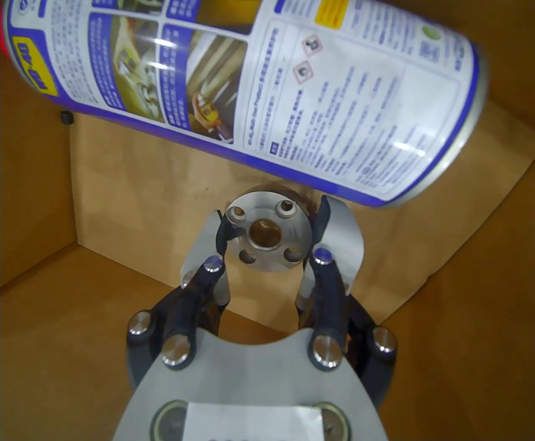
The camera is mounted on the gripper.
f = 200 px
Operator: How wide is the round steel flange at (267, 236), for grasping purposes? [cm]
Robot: Approximately 3.8 centimetres.
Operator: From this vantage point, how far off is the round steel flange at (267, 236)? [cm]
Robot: Approximately 11.0 centimetres.
